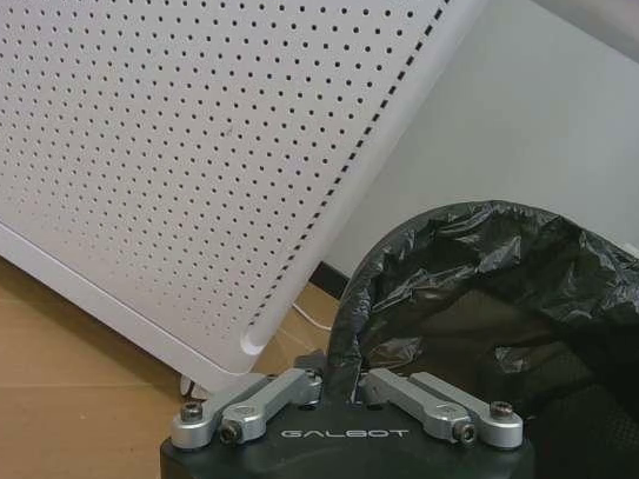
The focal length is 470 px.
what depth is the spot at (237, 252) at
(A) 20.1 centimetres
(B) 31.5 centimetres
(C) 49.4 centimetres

C

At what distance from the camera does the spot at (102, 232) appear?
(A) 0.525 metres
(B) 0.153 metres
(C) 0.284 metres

A

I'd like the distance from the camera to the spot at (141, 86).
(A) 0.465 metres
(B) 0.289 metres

A

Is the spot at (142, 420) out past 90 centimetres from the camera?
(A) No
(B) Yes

A

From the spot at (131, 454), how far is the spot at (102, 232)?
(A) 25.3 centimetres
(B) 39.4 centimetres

A

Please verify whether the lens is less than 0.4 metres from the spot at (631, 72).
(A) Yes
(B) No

B

